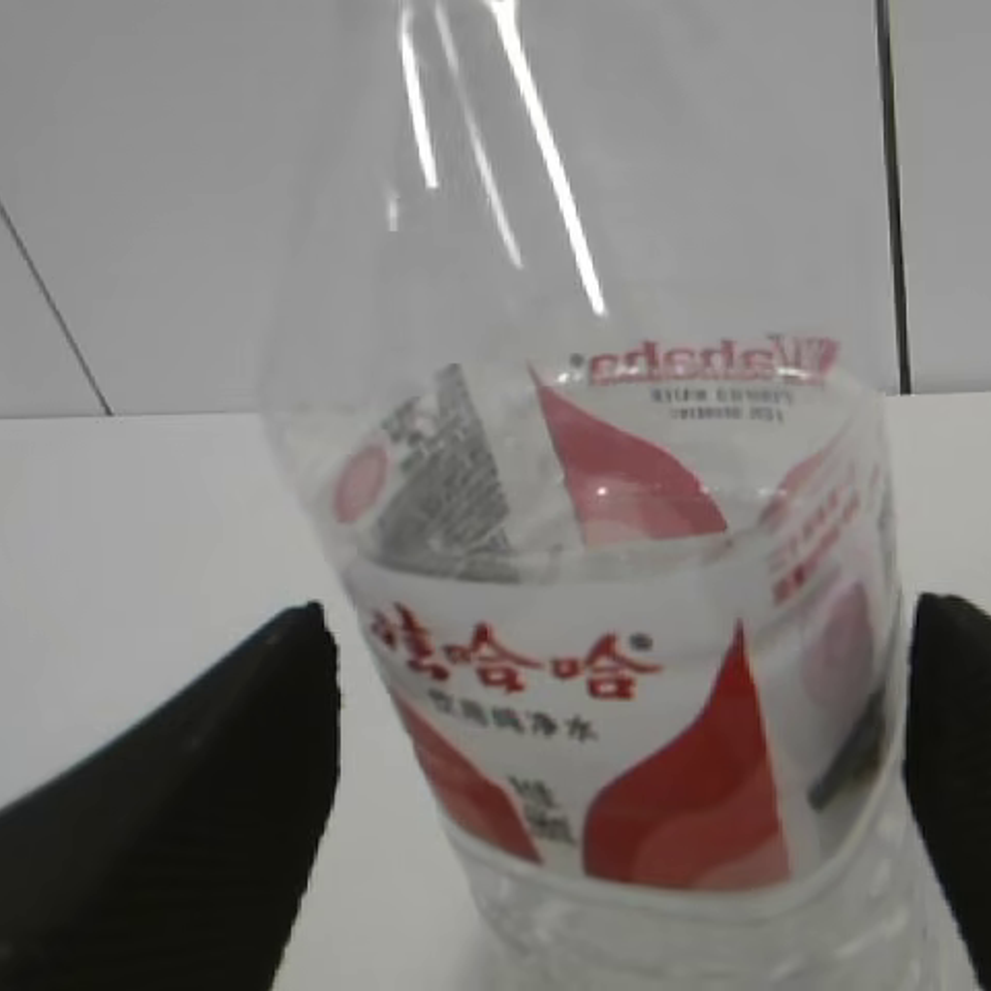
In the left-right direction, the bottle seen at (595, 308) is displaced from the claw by 0.3cm to the left.
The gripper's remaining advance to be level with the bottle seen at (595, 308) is 30.0cm.
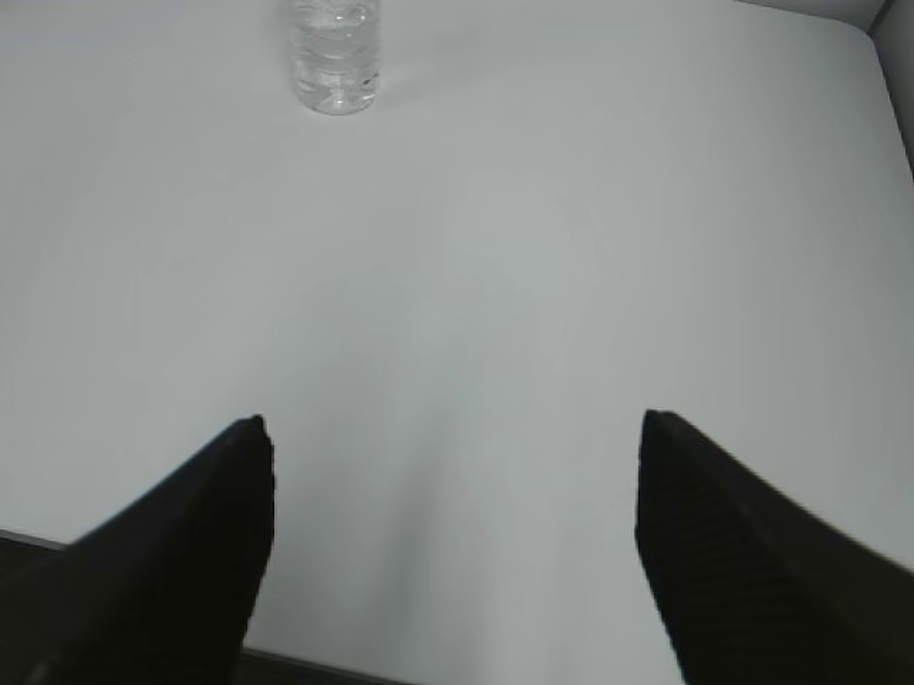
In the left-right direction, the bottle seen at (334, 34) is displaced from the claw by 6.8cm to the left.
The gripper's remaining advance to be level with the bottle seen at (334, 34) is 38.3cm.
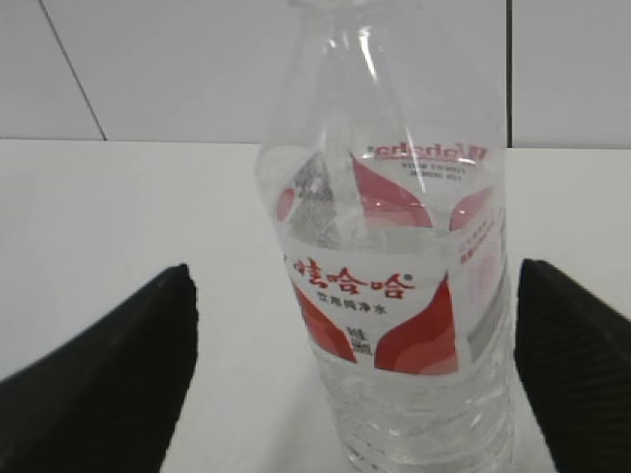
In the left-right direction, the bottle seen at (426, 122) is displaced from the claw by 6.5cm to the right.
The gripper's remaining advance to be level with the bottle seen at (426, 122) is 31.7cm.
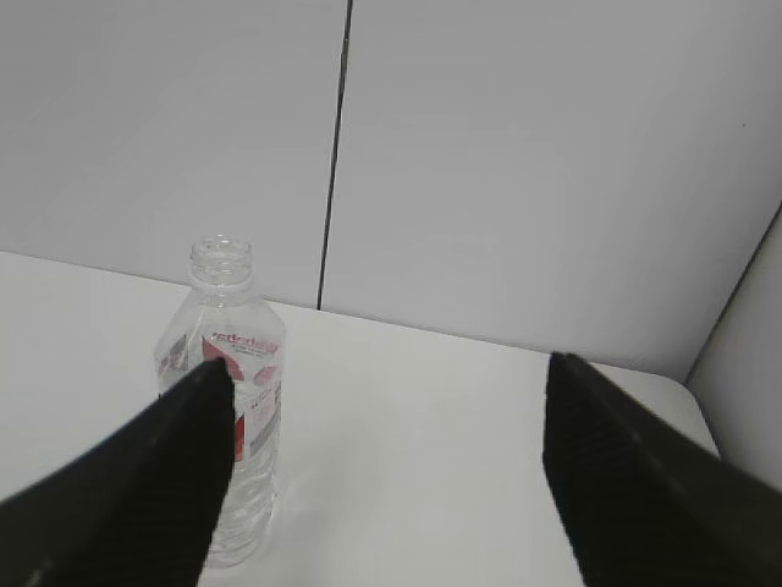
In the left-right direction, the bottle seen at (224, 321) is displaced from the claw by 7.9cm to the left.
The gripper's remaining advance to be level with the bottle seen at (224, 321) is 16.5cm.
